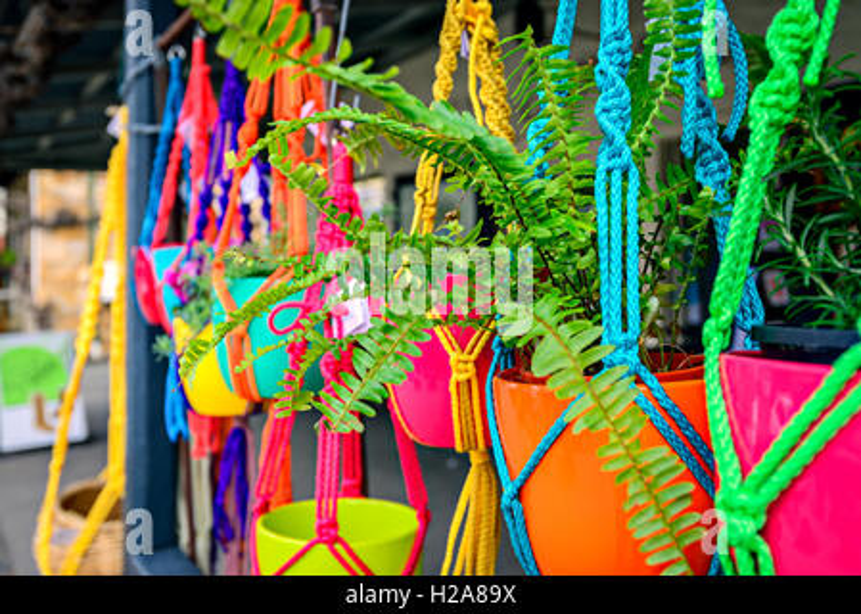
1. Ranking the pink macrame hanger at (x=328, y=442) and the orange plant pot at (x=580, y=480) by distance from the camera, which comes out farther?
The pink macrame hanger.
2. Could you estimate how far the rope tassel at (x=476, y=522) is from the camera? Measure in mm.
Roughly 849 mm.
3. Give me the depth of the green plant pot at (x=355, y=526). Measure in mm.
Roughly 1033 mm.
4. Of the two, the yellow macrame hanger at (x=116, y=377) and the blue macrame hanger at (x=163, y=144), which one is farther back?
The yellow macrame hanger.
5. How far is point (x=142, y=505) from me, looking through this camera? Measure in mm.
Roughly 1549 mm.
